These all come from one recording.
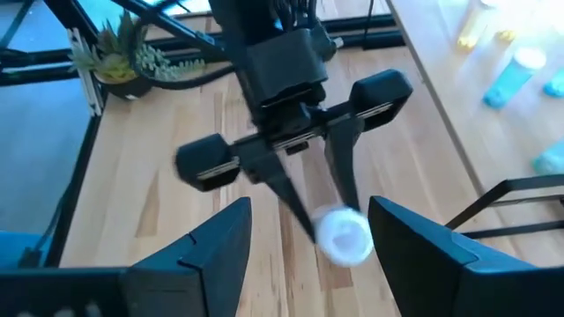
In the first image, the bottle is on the right.
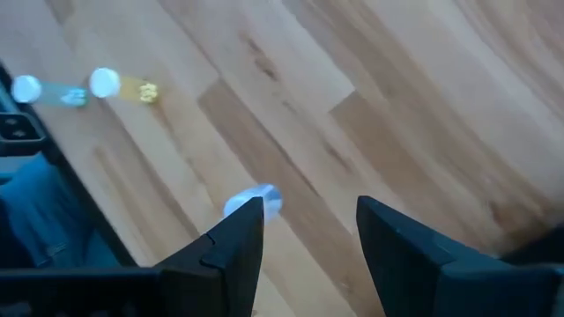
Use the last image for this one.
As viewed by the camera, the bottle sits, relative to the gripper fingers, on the left.
